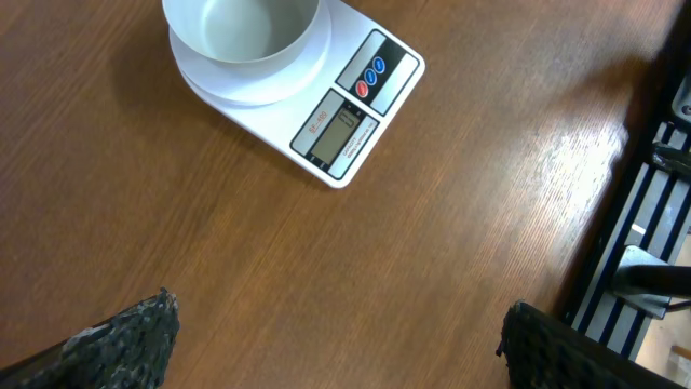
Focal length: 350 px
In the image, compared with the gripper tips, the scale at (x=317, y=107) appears higher.
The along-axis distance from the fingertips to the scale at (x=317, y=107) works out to 24.8 centimetres.
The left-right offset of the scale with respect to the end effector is 2.5 centimetres to the left.
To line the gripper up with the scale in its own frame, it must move 0.4 centimetres up.
